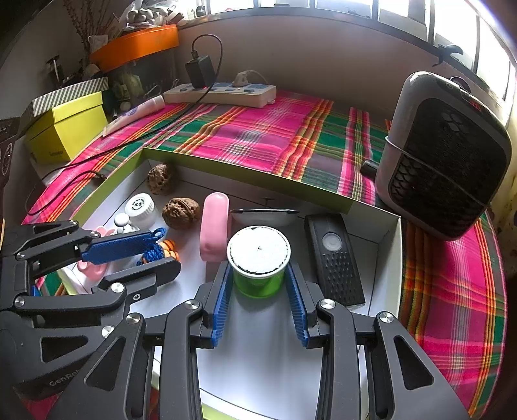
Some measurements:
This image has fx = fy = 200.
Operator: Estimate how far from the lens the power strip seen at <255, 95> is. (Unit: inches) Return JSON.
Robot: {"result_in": 11.4}
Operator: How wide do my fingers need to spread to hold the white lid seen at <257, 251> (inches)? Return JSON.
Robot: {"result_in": 1.3}
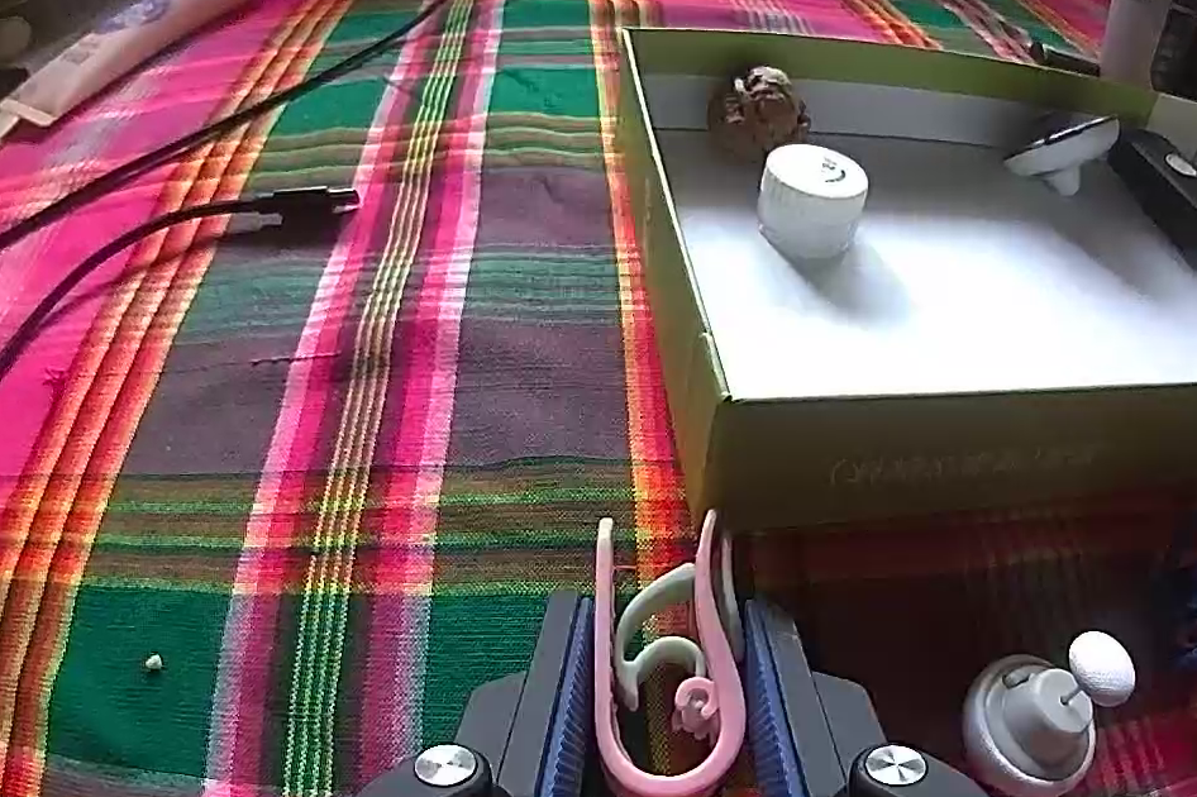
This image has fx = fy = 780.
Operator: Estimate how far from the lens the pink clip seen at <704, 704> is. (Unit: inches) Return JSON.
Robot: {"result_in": 4.4}
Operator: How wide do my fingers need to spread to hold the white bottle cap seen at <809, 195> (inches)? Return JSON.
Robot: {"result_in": 1.0}
